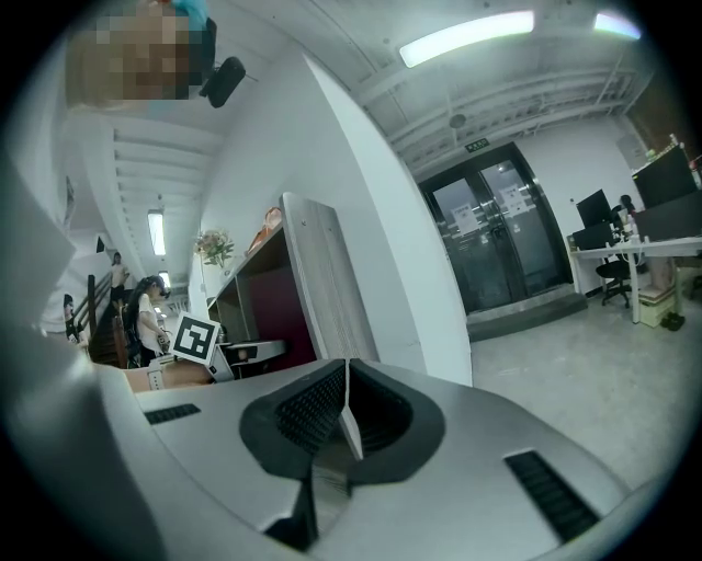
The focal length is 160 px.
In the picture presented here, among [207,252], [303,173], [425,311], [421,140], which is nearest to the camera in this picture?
[425,311]

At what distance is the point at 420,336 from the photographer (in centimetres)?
26.1

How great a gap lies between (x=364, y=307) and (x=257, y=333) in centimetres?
27.5

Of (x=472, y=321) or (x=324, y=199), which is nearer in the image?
(x=324, y=199)

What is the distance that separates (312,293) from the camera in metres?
0.221

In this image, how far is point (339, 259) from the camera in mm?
293

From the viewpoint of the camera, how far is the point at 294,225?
0.232 m

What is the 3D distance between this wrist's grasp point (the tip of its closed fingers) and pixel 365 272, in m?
0.209

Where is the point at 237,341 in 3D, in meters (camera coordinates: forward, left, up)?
(0.559, 0.446, -0.252)

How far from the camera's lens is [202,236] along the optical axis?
0.545 meters

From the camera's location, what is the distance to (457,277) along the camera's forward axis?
7.950ft

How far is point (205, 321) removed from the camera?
0.194m

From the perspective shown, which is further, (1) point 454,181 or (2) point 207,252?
(1) point 454,181

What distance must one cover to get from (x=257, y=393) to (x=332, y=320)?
177 millimetres

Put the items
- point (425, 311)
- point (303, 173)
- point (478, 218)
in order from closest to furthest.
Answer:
point (425, 311)
point (303, 173)
point (478, 218)

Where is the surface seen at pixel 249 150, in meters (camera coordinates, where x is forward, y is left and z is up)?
(0.622, 0.496, 0.628)

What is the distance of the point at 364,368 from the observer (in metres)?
0.090

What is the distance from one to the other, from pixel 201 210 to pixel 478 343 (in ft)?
12.668

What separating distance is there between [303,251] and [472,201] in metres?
3.087

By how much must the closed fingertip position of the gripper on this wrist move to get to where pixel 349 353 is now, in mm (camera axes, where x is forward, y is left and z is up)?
(133, -6, -62)

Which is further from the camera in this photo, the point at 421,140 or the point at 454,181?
the point at 454,181

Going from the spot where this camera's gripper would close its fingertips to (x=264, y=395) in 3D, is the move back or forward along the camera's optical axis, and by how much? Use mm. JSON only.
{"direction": "back", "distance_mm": 47}

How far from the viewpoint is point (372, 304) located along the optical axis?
11.74 inches

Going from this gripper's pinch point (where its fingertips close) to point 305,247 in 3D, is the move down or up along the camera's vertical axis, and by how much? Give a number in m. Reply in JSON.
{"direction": "up", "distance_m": 0.099}

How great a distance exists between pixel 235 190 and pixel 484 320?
3.168m

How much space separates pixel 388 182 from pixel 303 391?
52.7 centimetres

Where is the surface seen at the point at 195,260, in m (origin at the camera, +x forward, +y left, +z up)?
(1.711, 2.035, 0.234)
